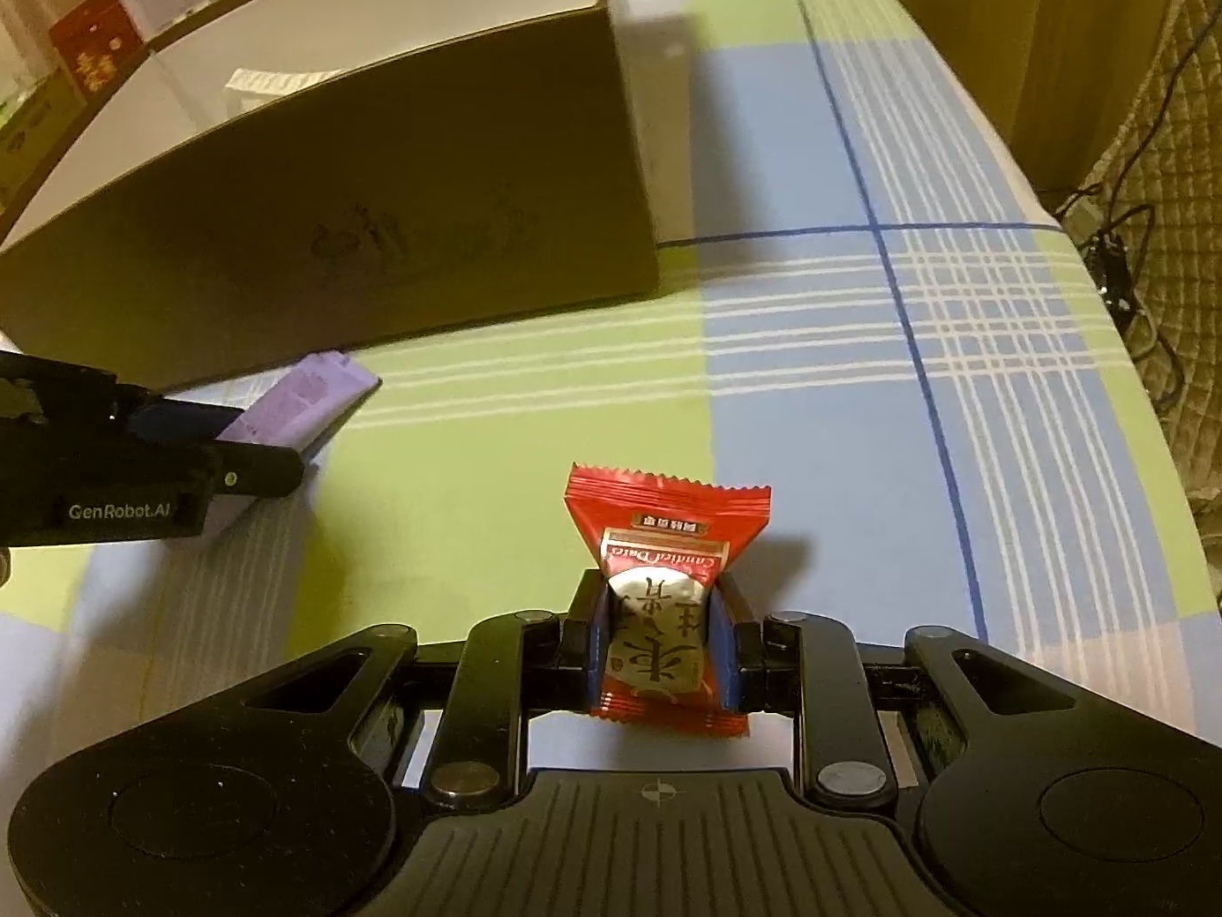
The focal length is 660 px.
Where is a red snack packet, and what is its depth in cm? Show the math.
Position in the image: (661, 537)
Endpoints: (644, 722), (670, 477)
Apparent size = √((670 - 644)² + (722 - 477)²) = 246 px
Real size ≈ 5.6 cm
Depth = focal length · real size / apparent size = 660 · 5.6 / 246 = 15.0 cm
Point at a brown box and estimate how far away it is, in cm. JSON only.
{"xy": [455, 179], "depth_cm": 19.3}
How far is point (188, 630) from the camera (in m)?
0.200
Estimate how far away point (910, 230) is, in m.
0.252
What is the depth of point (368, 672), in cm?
7.5
